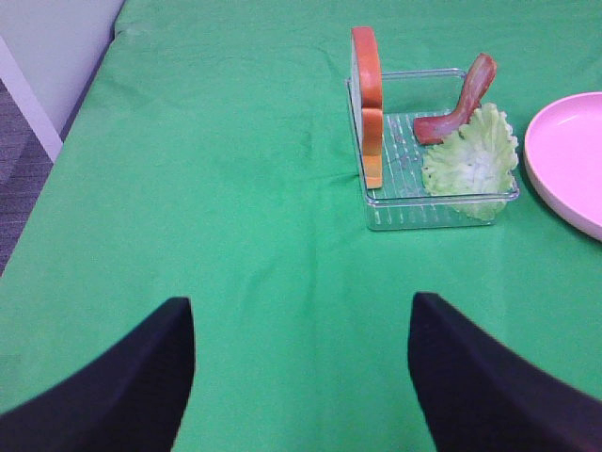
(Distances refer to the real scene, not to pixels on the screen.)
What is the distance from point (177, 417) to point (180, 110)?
0.510 metres

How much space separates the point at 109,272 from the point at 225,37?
0.405m

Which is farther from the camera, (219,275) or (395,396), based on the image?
(219,275)

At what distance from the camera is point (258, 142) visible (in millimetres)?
530

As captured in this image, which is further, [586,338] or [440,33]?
[440,33]

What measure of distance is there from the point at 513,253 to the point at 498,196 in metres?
0.058

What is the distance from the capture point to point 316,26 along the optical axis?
0.691 m

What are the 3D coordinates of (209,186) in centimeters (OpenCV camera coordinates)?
(-9.5, -1.9, 48.9)

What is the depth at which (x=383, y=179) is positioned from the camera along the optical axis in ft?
1.578

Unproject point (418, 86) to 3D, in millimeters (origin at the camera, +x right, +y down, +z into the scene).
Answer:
(136, -136, 533)

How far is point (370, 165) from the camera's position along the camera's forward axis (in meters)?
0.442

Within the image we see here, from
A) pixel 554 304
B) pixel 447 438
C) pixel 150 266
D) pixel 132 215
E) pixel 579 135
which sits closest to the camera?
pixel 447 438

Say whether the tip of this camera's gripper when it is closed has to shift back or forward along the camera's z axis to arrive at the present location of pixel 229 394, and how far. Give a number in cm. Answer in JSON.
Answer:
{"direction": "forward", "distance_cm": 23.0}

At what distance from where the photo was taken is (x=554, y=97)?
1.834 ft

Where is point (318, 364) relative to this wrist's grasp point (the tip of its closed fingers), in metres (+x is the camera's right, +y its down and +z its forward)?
(0.015, 0.092, 0.241)

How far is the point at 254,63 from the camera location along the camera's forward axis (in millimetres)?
635

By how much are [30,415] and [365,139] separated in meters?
0.377

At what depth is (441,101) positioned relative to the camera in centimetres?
54.5

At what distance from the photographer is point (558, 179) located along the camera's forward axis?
0.466m

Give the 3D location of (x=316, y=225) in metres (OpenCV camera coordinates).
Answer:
(0.017, 0.020, 0.449)

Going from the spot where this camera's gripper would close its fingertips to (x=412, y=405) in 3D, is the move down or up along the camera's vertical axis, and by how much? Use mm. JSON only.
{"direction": "down", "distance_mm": 114}

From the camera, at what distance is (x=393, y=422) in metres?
0.333

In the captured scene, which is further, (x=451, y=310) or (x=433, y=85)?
(x=433, y=85)

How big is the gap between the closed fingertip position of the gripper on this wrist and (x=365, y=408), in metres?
0.253

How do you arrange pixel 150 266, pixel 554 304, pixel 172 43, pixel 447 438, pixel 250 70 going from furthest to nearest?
pixel 172 43
pixel 250 70
pixel 150 266
pixel 554 304
pixel 447 438

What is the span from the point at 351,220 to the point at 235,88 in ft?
0.845

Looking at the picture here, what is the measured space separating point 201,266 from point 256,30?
41.1cm
